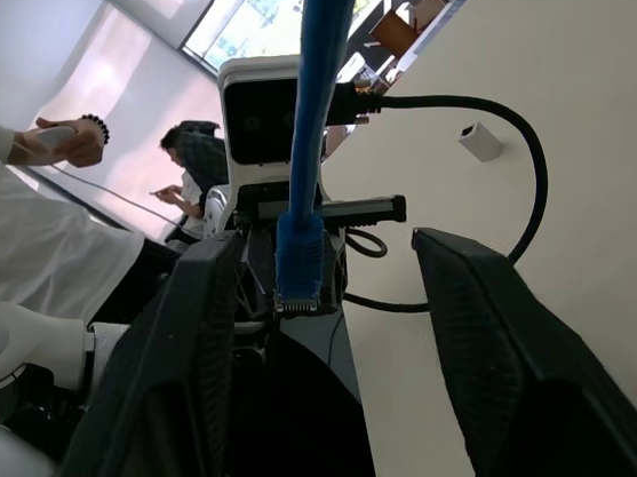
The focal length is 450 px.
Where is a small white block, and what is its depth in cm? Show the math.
Position in the image: (480, 141)
Edge pixels: (465, 128), (496, 157)
Span in pixels = sqrt((496 - 465)**2 + (157 - 128)**2) = 42 px
Actual span ~ 3.7 cm
Depth = focal length * actual span / span in pixels = 450 * 3.7 / 42 = 39.6 cm
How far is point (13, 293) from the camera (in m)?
0.84
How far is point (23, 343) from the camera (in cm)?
33.7
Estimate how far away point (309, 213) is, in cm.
10.1
